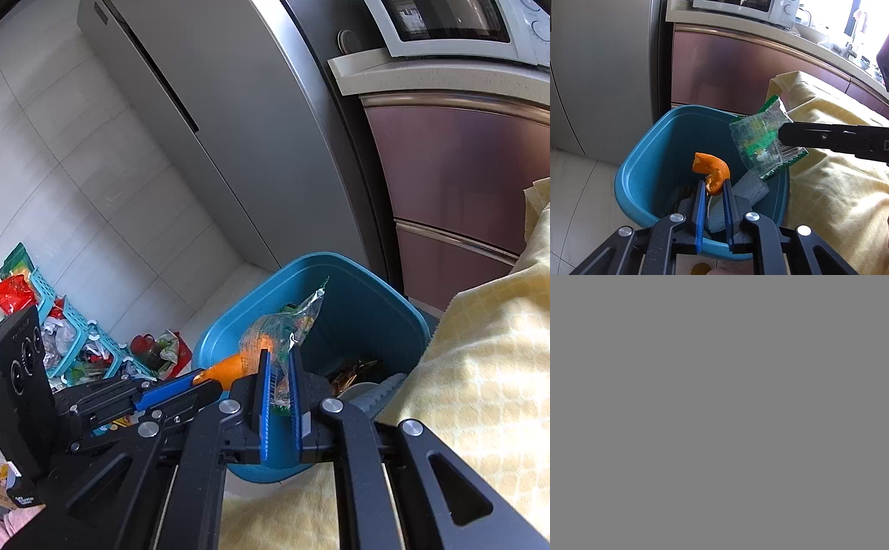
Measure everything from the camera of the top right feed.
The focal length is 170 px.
What's the depth to the blue bin at (635, 173) (m)? Leave out the unit. 0.186
For the white ribbed foam sleeve at (752, 186) and the tall grey refrigerator at (601, 46), whose distance to the camera is larger? tall grey refrigerator
am i right that the wrapper at (755, 140) is further from camera than the mauve cabinet at (738, 68)
True or false? False.
Given the yellow patterned cloth at (834, 184) and point (695, 246), return the one closer to the camera. point (695, 246)
Quick one: depth of point (676, 132) (m)? Leave out the unit. 0.269
Tell me which of point (783, 15) and point (641, 70) is more distant from the lens. point (783, 15)
Kindly provide the distance between the yellow patterned cloth at (834, 184) and the blue bin at (635, 173). I need it in m. Leave out the unit. 0.224
In this picture, how far from the camera is point (683, 97) (m)? Leave out the unit. 0.648
